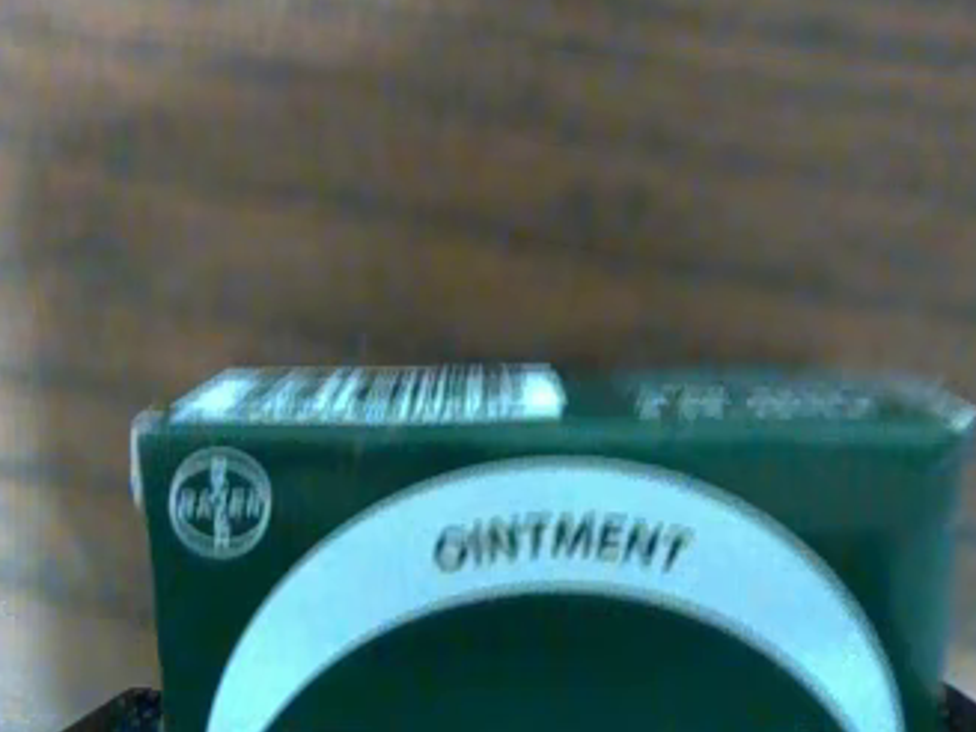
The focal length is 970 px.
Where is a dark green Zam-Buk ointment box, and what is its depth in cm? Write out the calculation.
Location: (551, 596)
Edges: (162, 647), (941, 647)
Apparent size = 941 − 162 = 779 px
Physical size ≈ 6.1 cm
Distance = focal length × physical size ÷ apparent size = 970 × 6.1 ÷ 779 = 7.6 cm
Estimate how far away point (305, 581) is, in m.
0.07
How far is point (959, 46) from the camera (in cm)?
9.6
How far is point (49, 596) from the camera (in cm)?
10.4
